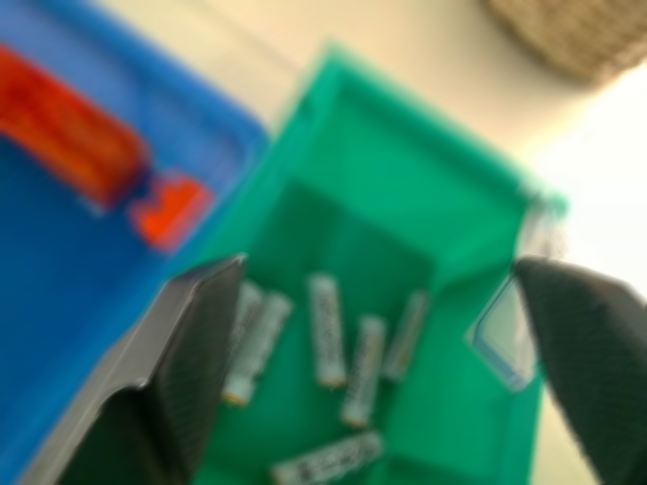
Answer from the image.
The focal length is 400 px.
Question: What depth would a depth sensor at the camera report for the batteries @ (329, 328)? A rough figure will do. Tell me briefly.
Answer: Maybe 8 inches.

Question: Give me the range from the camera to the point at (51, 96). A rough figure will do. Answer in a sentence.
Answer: It's roughly 6 inches from the lens.

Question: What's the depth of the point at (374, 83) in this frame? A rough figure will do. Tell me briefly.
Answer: About 6 inches.

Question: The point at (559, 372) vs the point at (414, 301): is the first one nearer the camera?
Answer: yep

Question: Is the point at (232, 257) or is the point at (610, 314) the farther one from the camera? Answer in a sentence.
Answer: The point at (232, 257) is further.

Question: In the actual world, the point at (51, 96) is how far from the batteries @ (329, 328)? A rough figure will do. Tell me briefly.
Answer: Approximately 6 inches.

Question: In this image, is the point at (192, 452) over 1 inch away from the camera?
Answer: yep

